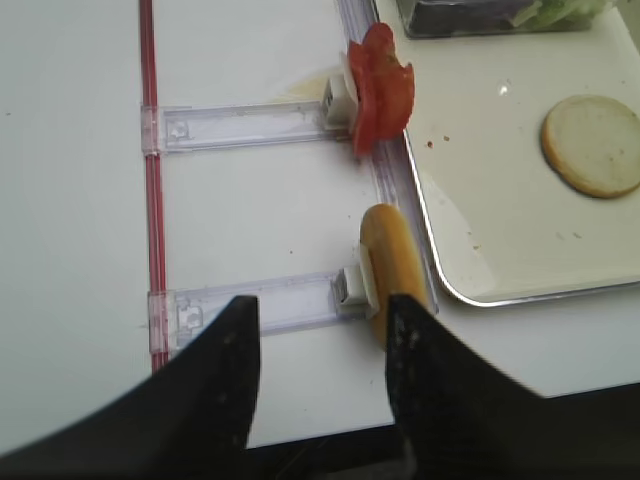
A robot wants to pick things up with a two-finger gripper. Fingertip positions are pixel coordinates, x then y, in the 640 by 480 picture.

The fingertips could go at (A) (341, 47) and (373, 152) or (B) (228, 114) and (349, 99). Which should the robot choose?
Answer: A

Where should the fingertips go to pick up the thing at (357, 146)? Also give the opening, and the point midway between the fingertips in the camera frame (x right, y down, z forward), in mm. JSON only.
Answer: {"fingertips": [[307, 92], [418, 84]], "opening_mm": 82, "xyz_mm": [31, -93, 353]}

